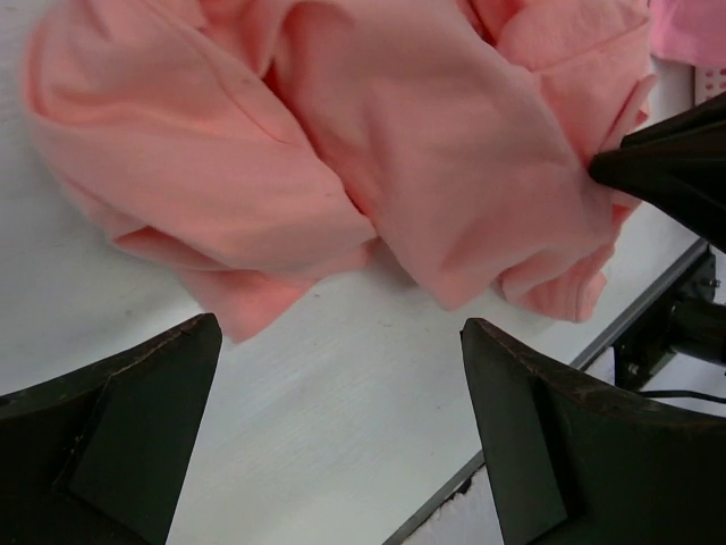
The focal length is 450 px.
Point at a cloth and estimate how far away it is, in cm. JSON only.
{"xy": [243, 141], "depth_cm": 15.6}
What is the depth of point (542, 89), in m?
0.20
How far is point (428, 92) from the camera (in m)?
0.17
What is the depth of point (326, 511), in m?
0.29
